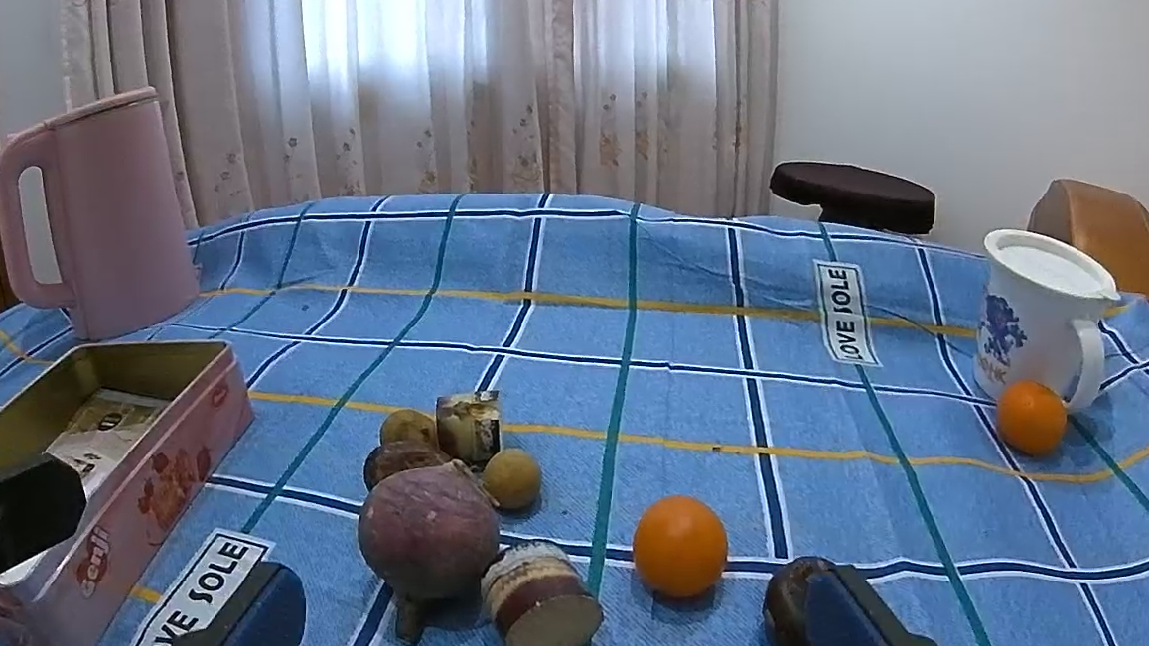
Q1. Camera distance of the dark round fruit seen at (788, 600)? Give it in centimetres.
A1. about 18.7 cm

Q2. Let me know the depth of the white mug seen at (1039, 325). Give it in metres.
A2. about 0.279 m

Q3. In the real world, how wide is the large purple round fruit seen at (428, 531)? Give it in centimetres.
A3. about 4.8 cm

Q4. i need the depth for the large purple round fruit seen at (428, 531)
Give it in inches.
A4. about 7.7 in

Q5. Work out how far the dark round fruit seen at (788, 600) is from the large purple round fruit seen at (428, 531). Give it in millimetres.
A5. about 123 mm

